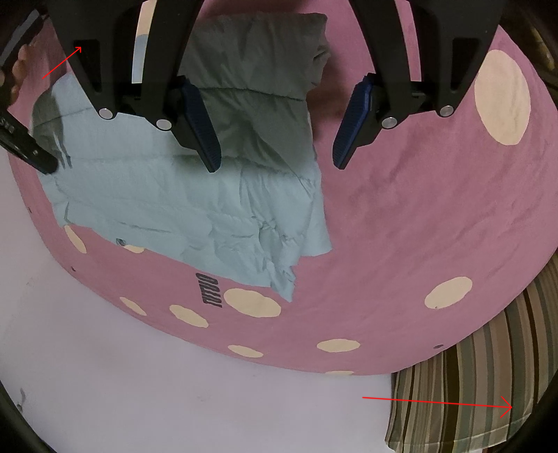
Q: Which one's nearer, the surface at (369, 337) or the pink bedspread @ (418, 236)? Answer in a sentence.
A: Out of the surface at (369, 337) and the pink bedspread @ (418, 236), closest to the camera is the pink bedspread @ (418, 236).
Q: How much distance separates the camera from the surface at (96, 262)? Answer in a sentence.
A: The surface at (96, 262) appears at a camera distance of 42.4 cm.
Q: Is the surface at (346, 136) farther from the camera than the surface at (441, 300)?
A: no
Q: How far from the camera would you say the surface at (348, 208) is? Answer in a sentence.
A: Measured from the camera, the surface at (348, 208) is 21.0 cm away.
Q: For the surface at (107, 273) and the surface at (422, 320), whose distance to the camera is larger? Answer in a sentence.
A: Seen from the camera, of the surface at (107, 273) and the surface at (422, 320) the further one is the surface at (107, 273).
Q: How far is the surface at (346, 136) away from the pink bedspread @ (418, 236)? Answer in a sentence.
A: Measured in 3D, the distance from the surface at (346, 136) to the pink bedspread @ (418, 236) is 18.8 cm.
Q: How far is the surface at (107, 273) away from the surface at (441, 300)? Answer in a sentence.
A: Measured point to point, the surface at (107, 273) and the surface at (441, 300) are 79.2 cm apart.
